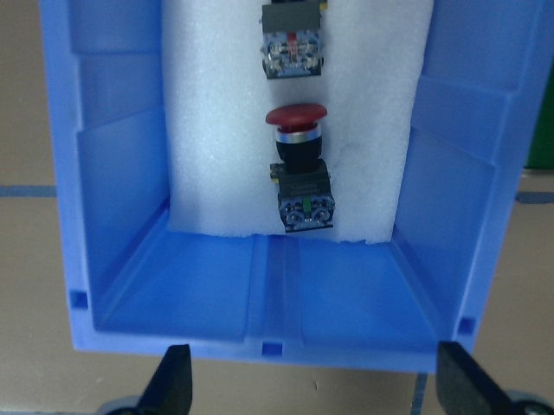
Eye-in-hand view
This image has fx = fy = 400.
Compute the real length of the red button. Reply in plain English.
Roughly 0.034 meters.
Estimate how far from the lens the red button is. Reply in plain English.
Roughly 0.242 meters from the viewpoint.
